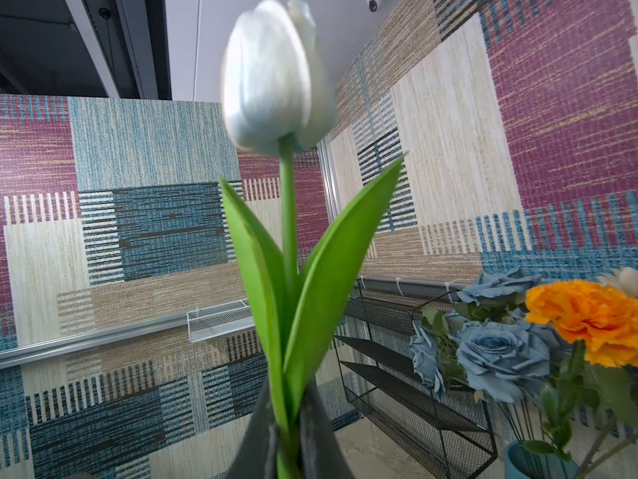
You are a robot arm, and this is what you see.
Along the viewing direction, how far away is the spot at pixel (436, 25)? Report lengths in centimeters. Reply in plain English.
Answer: From where the picture was taken, the spot at pixel (436, 25) is about 51.1 cm away.
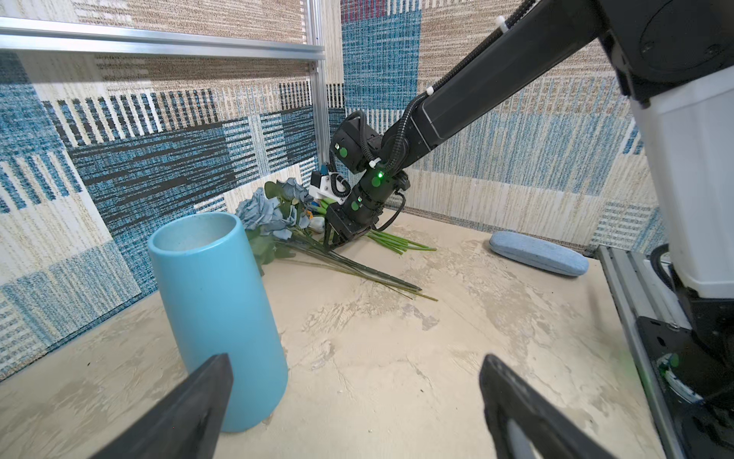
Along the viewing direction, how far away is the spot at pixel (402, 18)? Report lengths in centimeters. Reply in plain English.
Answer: From where the picture was taken, the spot at pixel (402, 18) is about 58.3 cm away.
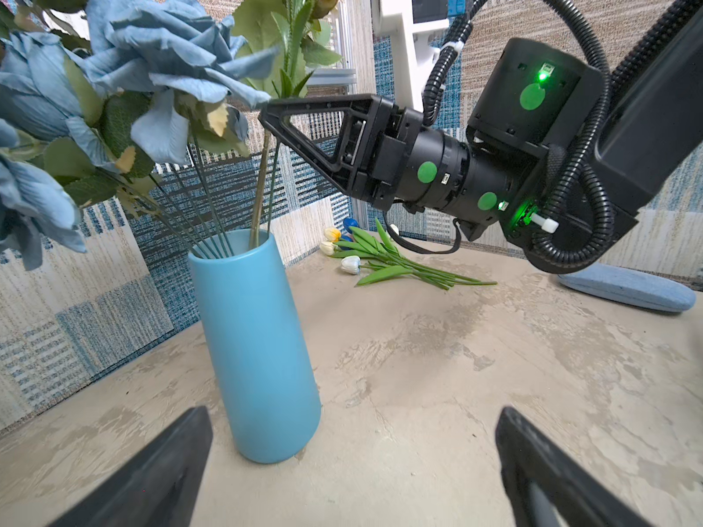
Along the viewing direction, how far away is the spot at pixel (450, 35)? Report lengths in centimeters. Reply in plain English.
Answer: From where the picture was taken, the spot at pixel (450, 35) is about 20.9 cm away.
